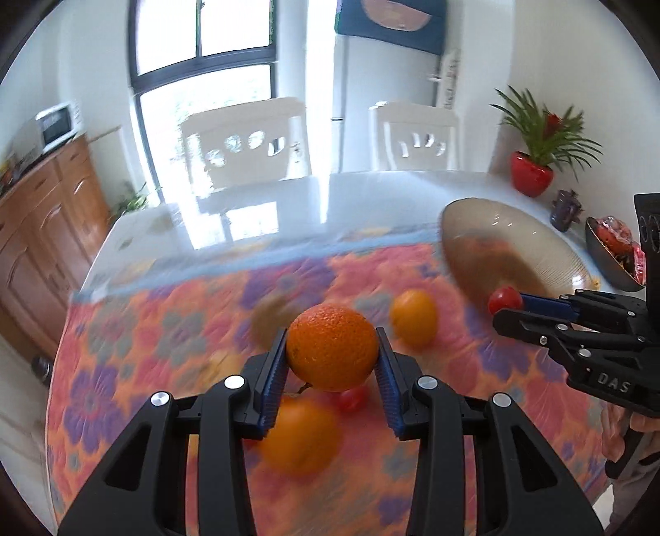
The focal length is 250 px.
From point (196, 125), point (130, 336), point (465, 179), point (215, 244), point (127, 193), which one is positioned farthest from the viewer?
point (127, 193)

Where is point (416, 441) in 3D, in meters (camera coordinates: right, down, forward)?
(0.075, 0.148, 0.178)

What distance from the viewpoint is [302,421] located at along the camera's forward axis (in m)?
0.150

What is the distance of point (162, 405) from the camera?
0.195 feet

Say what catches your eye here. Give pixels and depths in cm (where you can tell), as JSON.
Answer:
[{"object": "cherry tomato", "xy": [353, 398], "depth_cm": 18.9}, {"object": "small dark vase", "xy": [567, 210]}, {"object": "red potted plant", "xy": [536, 161], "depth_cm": 53.0}, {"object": "floral tablecloth", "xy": [144, 351], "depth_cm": 22.3}, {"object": "dark dish", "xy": [615, 256]}, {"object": "yellow-orange fruit", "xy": [413, 316], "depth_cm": 22.5}]

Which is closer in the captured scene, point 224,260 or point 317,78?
point 224,260

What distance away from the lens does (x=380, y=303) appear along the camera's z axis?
28.9 cm

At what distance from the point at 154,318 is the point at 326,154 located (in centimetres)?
110.9

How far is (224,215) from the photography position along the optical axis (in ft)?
1.429

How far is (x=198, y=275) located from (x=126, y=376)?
0.545ft

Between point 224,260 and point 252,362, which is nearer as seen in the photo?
point 252,362

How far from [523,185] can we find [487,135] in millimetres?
206

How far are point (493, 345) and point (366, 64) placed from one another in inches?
44.29

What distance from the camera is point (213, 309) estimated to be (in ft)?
0.890

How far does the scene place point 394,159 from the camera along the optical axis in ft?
2.259

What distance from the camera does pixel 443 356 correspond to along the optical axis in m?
0.239

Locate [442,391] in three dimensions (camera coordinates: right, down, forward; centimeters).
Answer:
(3.6, 3.9, 7.1)

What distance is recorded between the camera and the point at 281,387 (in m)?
0.089
